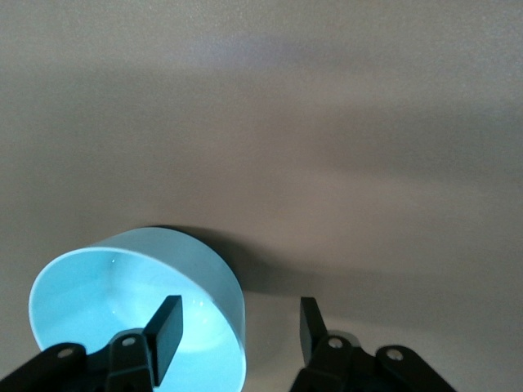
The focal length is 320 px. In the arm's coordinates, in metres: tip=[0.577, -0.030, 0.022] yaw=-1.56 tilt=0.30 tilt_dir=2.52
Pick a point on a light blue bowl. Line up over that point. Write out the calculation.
Light blue bowl: pixel (100, 290)
Spot straight below the gripper: (242, 312)
Offset right in the picture: about -0.099 m
Offset up in the picture: about -0.013 m (measured parallel to the ground, though from here the point appears above the landing spot)
Picture right, in the arm's axes = (cos(yaw), sin(yaw)) = (cos(-1.56), sin(-1.56)) = (0.011, -1.000)
Picture up, in the arm's axes = (-sin(yaw), cos(yaw)) = (1.000, 0.011)
Move = offset right * picture right + offset up * picture up = -0.099 * (0.011, -1.000) + (-0.013) * (1.000, 0.011) = (-0.014, 0.099) m
Target = tip + move = (0.577, -0.030) + (-0.014, 0.099) = (0.563, 0.069) m
Length of the move = sqrt((-0.014)^2 + 0.099^2) = 0.100 m
Lined up to begin with (within 0.02 m)? 0.100 >= 0.02, so no
